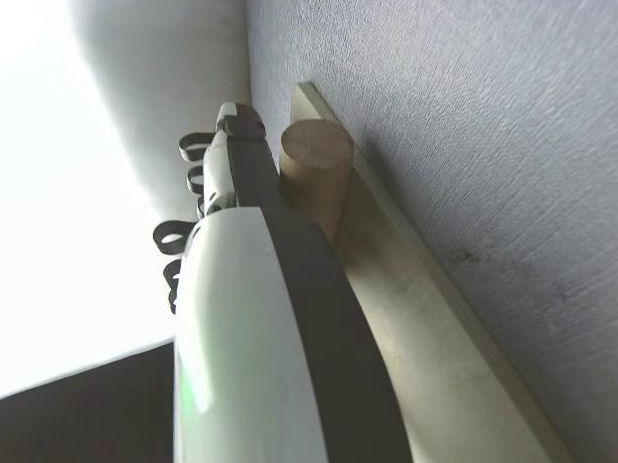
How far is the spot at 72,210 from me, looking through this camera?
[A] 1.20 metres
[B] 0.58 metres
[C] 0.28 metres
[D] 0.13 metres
C
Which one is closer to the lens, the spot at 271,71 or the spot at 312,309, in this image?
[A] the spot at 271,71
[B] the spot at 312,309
B
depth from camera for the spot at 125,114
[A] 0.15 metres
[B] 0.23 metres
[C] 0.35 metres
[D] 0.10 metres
B
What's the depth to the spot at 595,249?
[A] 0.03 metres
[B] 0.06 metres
B
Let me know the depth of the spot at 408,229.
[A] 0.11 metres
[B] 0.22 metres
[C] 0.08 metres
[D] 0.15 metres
A
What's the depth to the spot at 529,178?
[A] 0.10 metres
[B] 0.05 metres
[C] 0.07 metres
C
